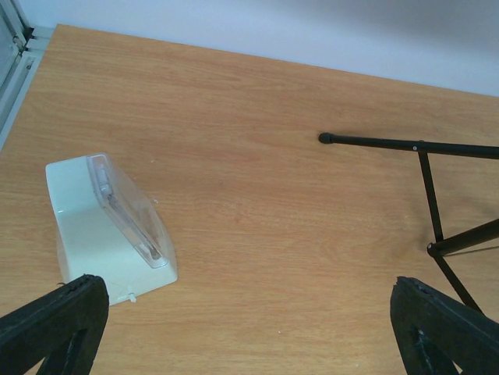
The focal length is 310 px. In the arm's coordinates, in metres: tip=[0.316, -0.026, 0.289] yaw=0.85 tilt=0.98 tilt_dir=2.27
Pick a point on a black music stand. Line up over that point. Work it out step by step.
Black music stand: at (486, 232)
Where the gripper would land: (193, 337)
Error right in the picture: about 0.313 m
Error up in the picture: about 0.107 m
Picture right, in the arm's axes = (cos(yaw), sin(yaw)) = (cos(0.85), sin(0.85)) = (0.660, 0.751)
Picture up, in the arm's axes = (-sin(yaw), cos(yaw)) = (-0.751, 0.660)
Move = error right * picture right + error up * picture up = 0.313 * (0.660, 0.751) + 0.107 * (-0.751, 0.660) = (0.126, 0.306) m
Target = tip + move = (0.316, -0.026) + (0.126, 0.306) = (0.442, 0.280) m
Distance to move = sqrt(0.126^2 + 0.306^2) = 0.331 m
Lined up already (within 0.02 m)? 0.331 >= 0.02, so no
